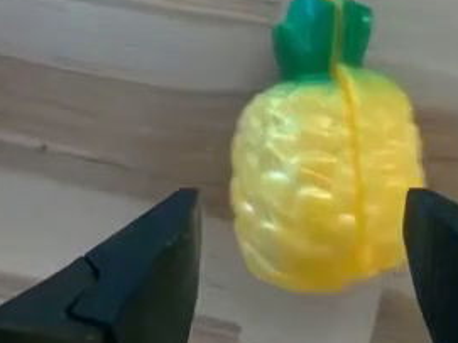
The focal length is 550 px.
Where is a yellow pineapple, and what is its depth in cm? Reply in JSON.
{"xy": [328, 179], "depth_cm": 12.1}
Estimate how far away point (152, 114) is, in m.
0.17
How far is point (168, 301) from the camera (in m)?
0.08
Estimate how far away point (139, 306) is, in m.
0.07
